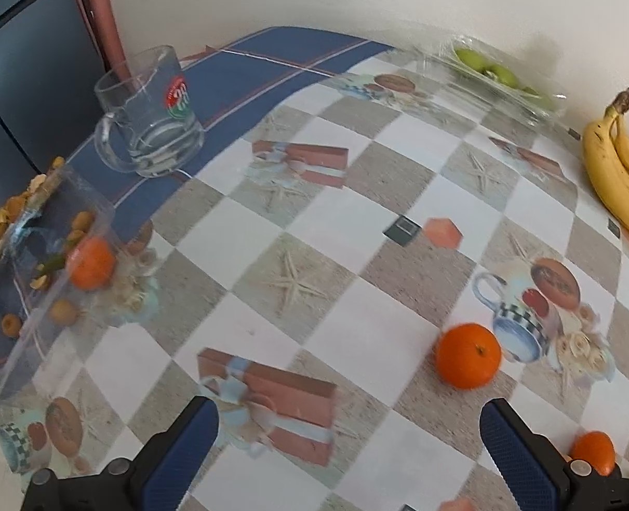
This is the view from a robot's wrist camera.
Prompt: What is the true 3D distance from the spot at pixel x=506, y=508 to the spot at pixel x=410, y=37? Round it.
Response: 57 centimetres.

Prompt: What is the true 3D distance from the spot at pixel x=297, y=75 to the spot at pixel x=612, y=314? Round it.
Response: 43 centimetres.

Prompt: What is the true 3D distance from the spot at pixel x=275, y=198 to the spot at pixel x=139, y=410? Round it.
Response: 19 centimetres.

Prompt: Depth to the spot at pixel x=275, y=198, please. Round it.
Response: 25 centimetres.

